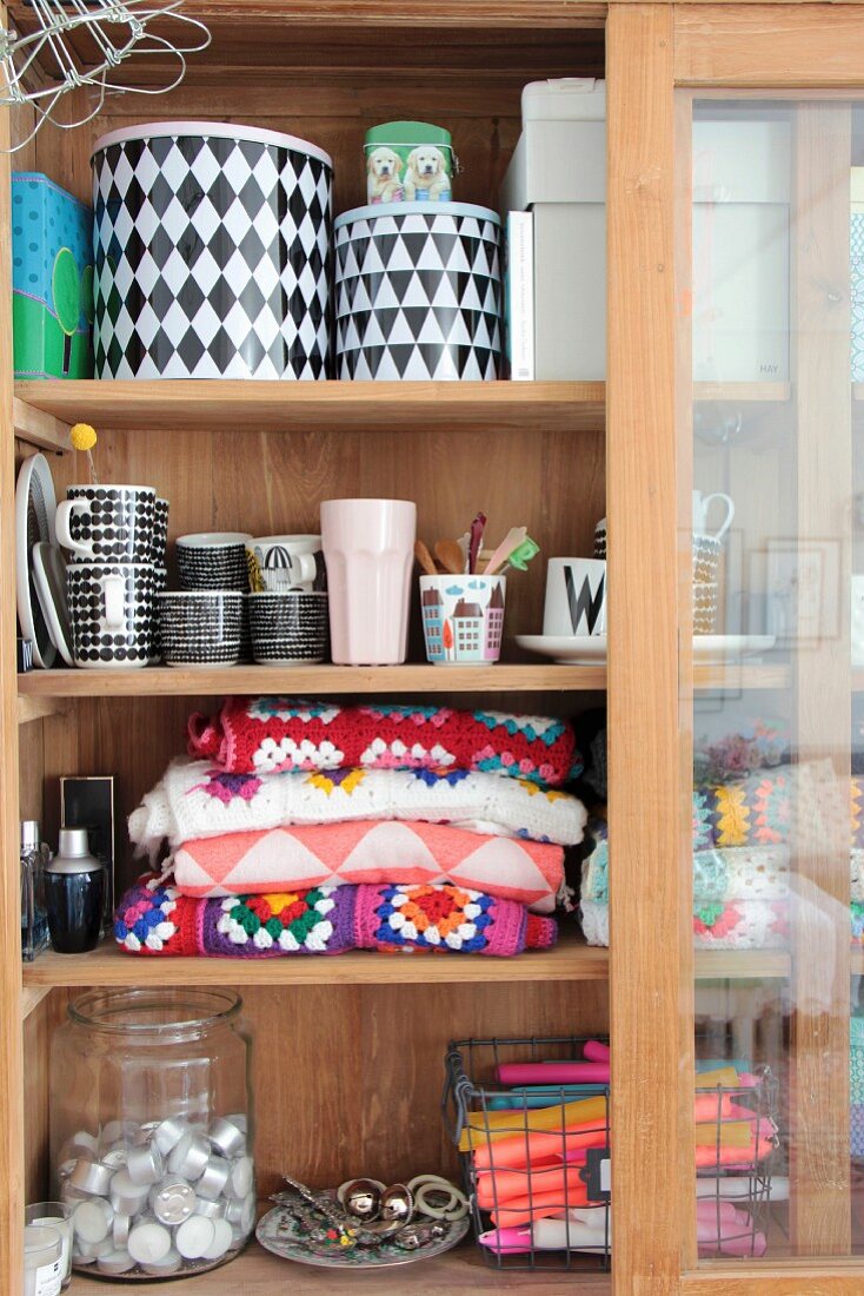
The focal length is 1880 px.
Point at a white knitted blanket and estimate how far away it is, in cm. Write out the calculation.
Location: (347, 800)
Edge pixels: (141, 804), (580, 804)
Span in pixels = 580 − 141 = 439 px
Physical span ≈ 40.5 cm
Distance = focal length × physical span ÷ span in pixels = 1880 × 40.5 ÷ 439 = 173.4 cm
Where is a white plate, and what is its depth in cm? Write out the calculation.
Location: (598, 646)
Edge pixels: (520, 646), (772, 646)
Span in pixels = 772 − 520 = 252 px
Physical span ≈ 22.6 cm
Distance = focal length × physical span ÷ span in pixels = 1880 × 22.6 ÷ 252 = 168.6 cm
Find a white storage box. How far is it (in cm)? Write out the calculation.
Location: (565, 220)
Edge pixels: (557, 80), (572, 376)
Span in pixels = √((572 − 557)² + (376 − 80)²) = 296 px
Physical span ≈ 26.3 cm
Distance = focal length × physical span ÷ span in pixels = 1880 × 26.3 ÷ 296 = 167.0 cm
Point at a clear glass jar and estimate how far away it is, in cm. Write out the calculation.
Location: (152, 1130)
Edge pixels: (150, 990), (157, 1275)
Span in pixels = √((157 − 150)² + (1275 − 990)²) = 285 px
Physical span ≈ 26.6 cm
Distance = focal length × physical span ÷ span in pixels = 1880 × 26.6 ÷ 285 = 175.5 cm
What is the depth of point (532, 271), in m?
1.683
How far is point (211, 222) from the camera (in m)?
1.654
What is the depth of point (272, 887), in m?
1.708
